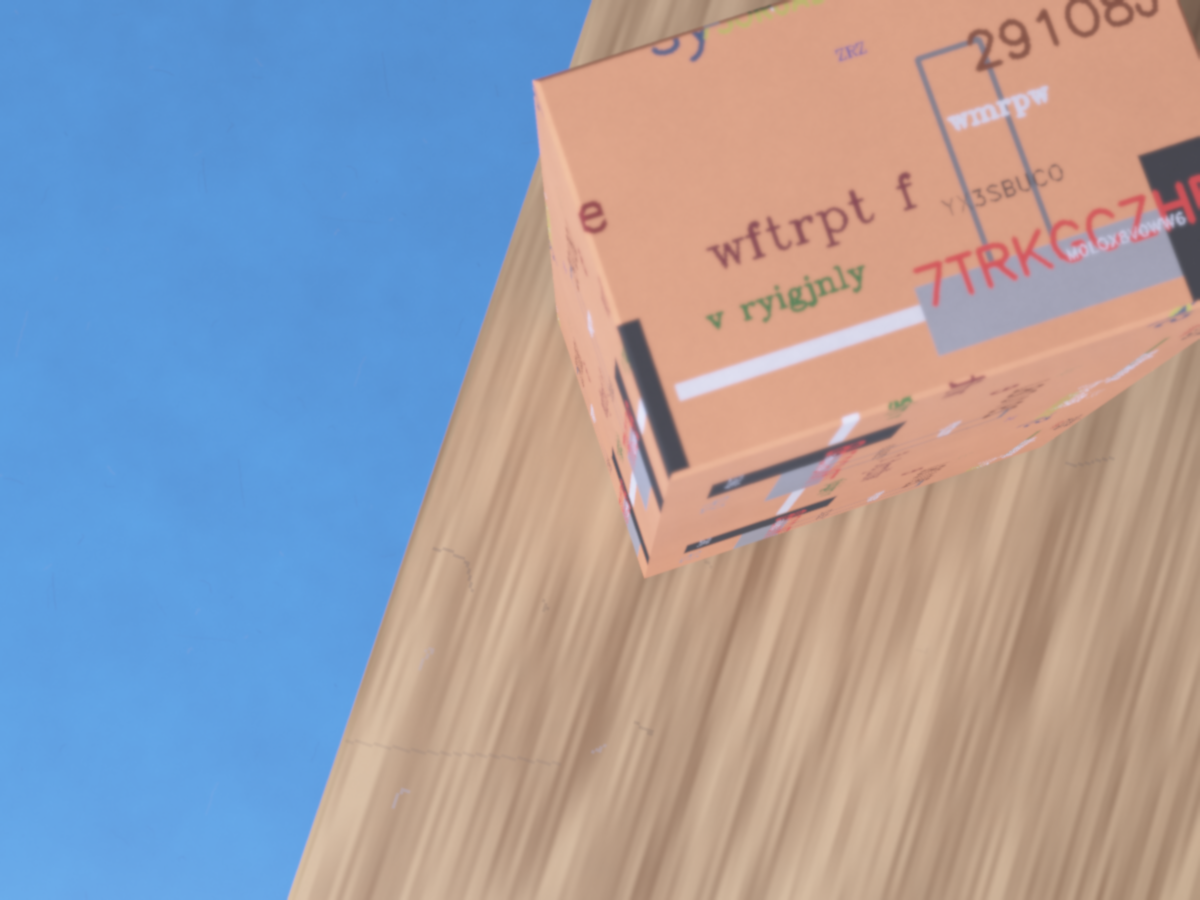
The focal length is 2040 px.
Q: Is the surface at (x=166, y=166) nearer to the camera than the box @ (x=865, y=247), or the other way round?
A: the box @ (x=865, y=247)
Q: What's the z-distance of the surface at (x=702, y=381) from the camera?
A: 28.7 cm
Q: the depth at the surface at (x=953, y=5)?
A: 29.5 cm
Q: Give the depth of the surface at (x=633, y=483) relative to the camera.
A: 37.2 cm
